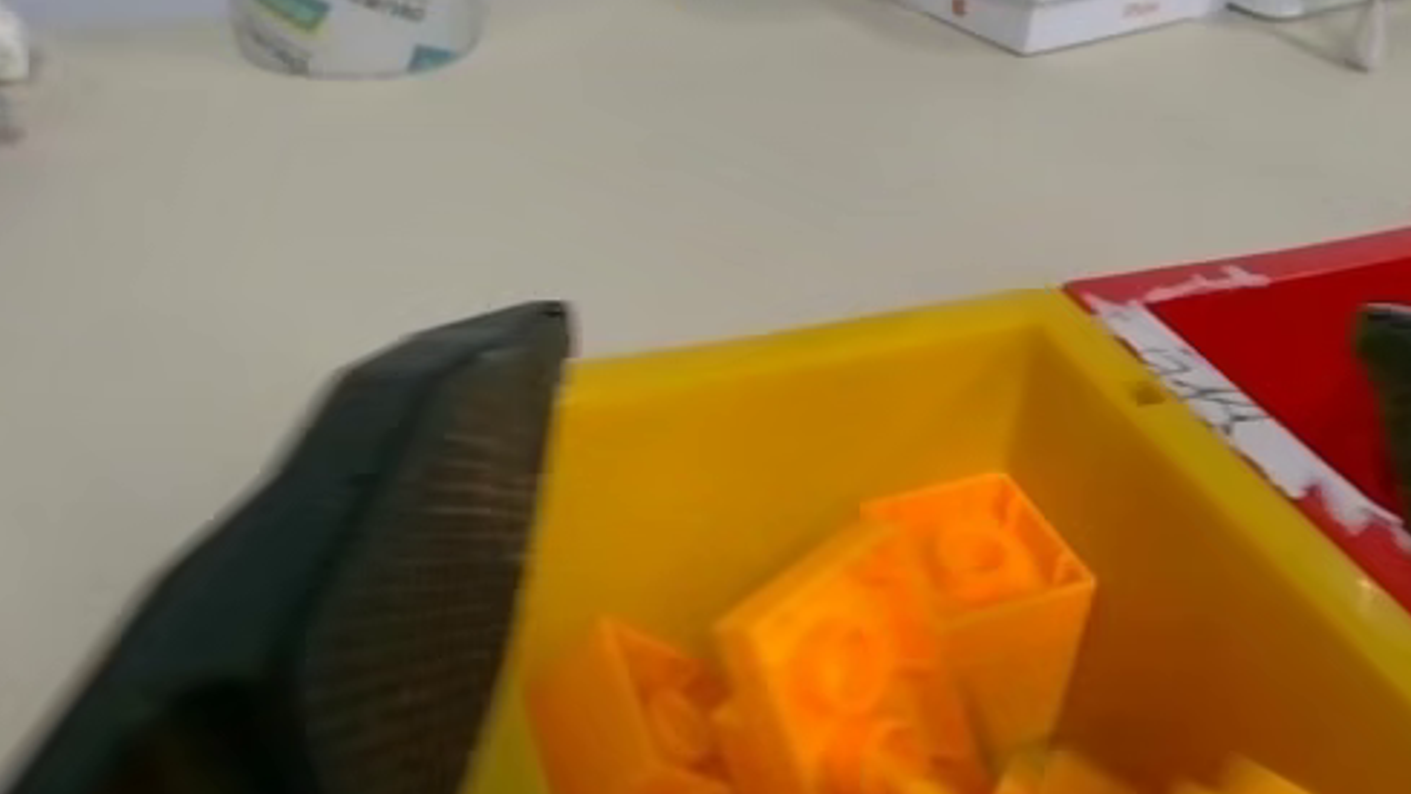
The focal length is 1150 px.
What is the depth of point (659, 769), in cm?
16.6
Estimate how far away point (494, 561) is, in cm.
8.2
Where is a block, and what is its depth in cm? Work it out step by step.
Location: (1011, 590)
Edges: (946, 485), (1060, 705)
Size in pixels = sqrt((1060 - 946)**2 + (705 - 485)**2) = 248 px
Actual size ~ 4.2 cm
Depth = focal length * actual size / size in pixels = 1150 * 4.2 / 248 = 19.5 cm
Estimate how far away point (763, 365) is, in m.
0.184
